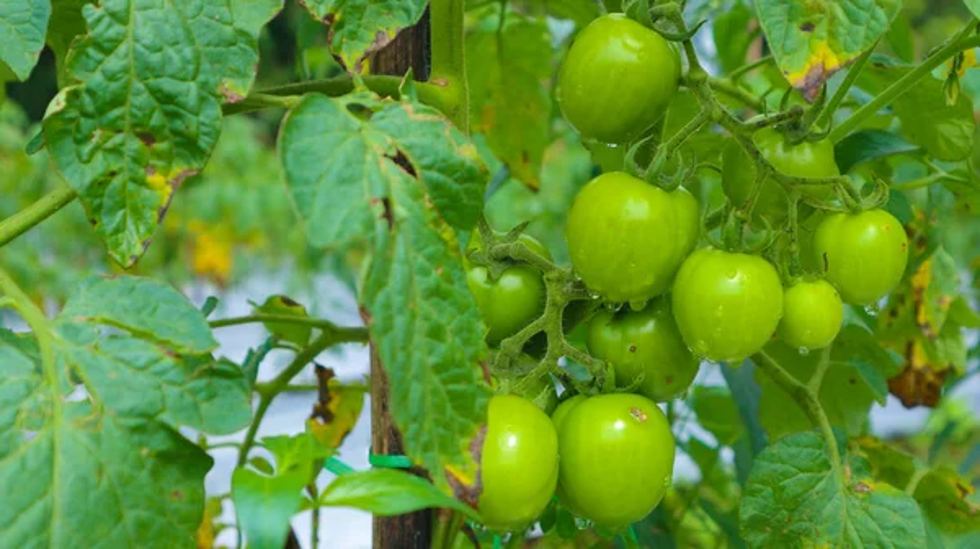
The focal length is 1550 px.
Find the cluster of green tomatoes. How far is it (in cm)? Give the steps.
Pixel: (659, 294)
Edges: (526, 525), (757, 133)
Size in pixels = sqrt((757 - 526)**2 + (525 - 133)**2) = 455 px
Physical size ~ 19.9 cm
Distance from the camera = focal length * physical size / size in pixels = 1550 * 19.9 / 455 = 67.8 cm
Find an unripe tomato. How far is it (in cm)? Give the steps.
Pixel: (629, 236)
Edges: (569, 254), (696, 214)
Size in pixels = sqrt((696 - 569)**2 + (254 - 214)**2) = 133 px
Physical size ~ 5.8 cm
Distance from the camera = focal length * physical size / size in pixels = 1550 * 5.8 / 133 = 67.6 cm
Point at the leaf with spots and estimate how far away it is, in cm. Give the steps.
Pixel: (410, 257)
Edges: (355, 97), (469, 482)
Size in pixels = sqrt((469 - 355)**2 + (482 - 97)**2) = 402 px
Physical size ~ 15.1 cm
Distance from the camera = focal length * physical size / size in pixels = 1550 * 15.1 / 402 = 58.2 cm
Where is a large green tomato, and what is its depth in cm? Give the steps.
Pixel: (516, 463)
Edges: (512, 530), (521, 399)
Size in pixels = sqrt((521 - 512)**2 + (530 - 399)**2) = 131 px
Physical size ~ 5.5 cm
Distance from the camera = focal length * physical size / size in pixels = 1550 * 5.5 / 131 = 65.1 cm
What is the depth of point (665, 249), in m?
0.673
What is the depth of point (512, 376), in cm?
69.2
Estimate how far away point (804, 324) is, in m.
0.693
